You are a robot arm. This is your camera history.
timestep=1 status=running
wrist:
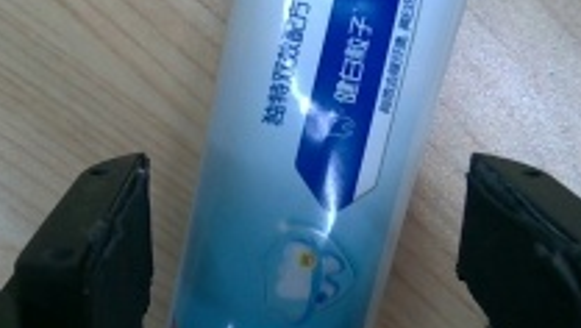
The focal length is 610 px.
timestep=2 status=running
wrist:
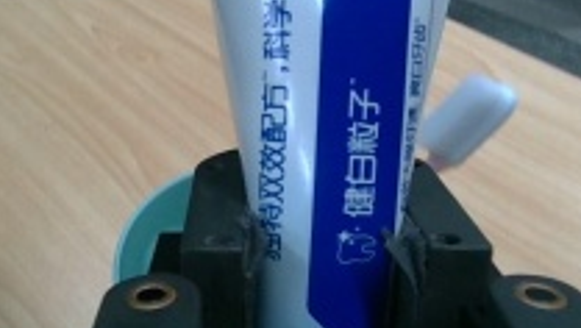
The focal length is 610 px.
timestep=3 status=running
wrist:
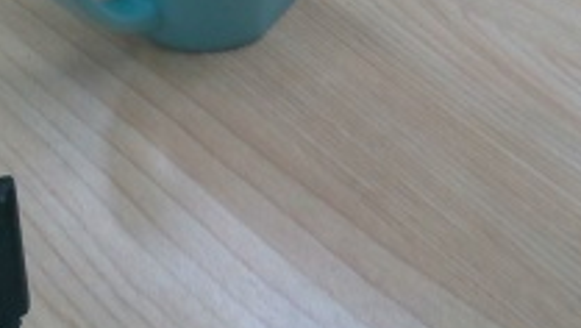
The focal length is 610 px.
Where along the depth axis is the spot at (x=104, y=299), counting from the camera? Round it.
Roughly 16cm from the viewpoint.
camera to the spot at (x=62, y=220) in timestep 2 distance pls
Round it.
Depth: 33cm.
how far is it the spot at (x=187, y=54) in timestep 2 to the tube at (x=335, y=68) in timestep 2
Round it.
About 38cm, straight-line.
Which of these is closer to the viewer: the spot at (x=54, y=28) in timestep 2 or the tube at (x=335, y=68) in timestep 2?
It looks like the tube at (x=335, y=68) in timestep 2 is nearer.
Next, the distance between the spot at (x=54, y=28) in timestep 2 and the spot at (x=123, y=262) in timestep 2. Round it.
I'd say 32cm.
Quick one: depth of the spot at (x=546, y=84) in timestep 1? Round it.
Somewhere near 13cm.
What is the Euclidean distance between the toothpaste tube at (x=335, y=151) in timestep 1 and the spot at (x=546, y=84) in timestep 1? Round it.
Just about 6cm.
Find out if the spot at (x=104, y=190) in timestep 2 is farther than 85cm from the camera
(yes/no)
no
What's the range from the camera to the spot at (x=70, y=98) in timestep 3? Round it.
I'd estimate 20cm.
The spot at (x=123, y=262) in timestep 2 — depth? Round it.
About 20cm from the camera.
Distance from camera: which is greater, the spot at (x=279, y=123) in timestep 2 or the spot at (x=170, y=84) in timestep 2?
It would be the spot at (x=170, y=84) in timestep 2.
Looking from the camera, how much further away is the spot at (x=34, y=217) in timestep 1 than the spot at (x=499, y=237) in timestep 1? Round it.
My estimate is 5cm.
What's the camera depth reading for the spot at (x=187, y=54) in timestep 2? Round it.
Around 44cm.
